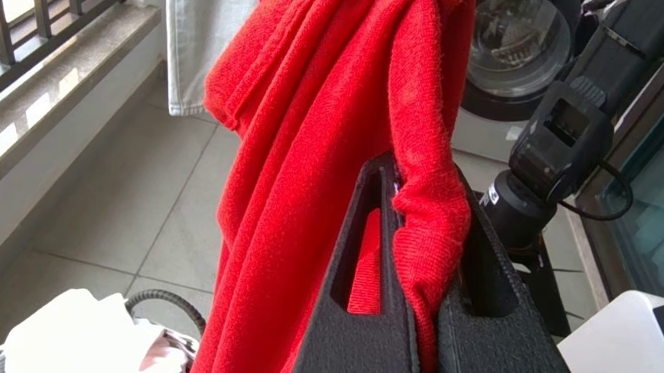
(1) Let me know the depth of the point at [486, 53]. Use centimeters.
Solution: Around 152.0 cm.
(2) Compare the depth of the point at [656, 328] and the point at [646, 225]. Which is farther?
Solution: The point at [646, 225].
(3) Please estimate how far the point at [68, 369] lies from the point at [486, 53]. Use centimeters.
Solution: Around 136.8 cm.
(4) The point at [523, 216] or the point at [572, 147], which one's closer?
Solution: The point at [572, 147].
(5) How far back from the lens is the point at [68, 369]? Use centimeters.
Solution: Around 59.9 cm.
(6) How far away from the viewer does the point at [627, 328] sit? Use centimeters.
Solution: Around 30.3 cm.
